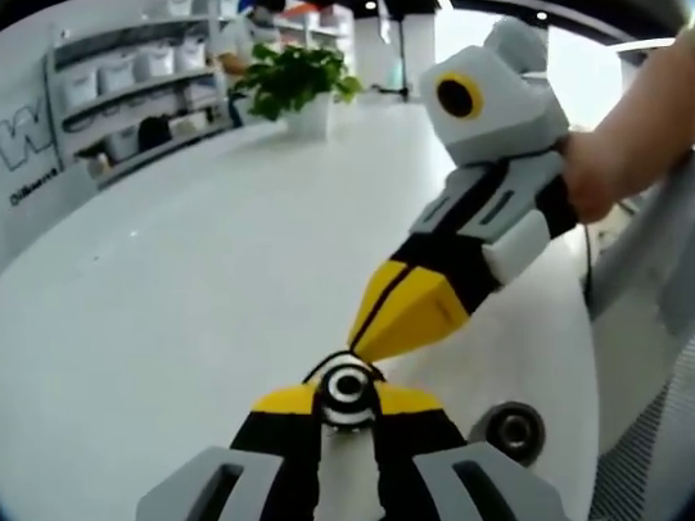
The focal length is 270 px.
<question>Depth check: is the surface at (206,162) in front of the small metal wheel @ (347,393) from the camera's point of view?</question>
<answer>No.</answer>
